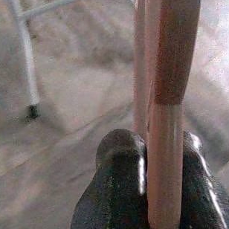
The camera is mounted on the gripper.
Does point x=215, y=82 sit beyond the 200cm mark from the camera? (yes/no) no
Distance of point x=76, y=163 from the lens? About 74.5cm from the camera.
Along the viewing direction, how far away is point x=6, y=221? It's about 65.6cm away.
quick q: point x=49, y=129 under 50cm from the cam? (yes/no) no
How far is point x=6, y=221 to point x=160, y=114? It's about 68.6cm.
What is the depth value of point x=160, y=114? Approximately 6.0cm.
